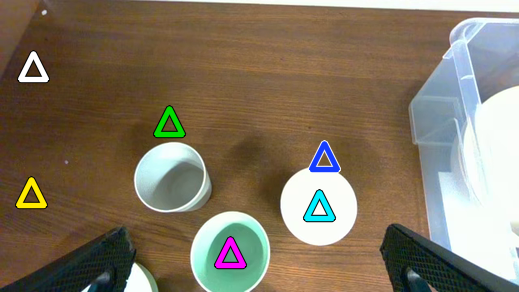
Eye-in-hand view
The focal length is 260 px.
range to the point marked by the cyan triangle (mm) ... 265
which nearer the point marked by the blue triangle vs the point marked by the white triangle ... point marked by the blue triangle
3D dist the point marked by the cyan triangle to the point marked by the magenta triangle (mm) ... 138
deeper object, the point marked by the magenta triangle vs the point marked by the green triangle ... point marked by the green triangle
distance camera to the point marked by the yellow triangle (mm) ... 375
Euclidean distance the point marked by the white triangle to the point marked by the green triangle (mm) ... 281
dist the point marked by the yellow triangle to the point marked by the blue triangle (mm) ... 424
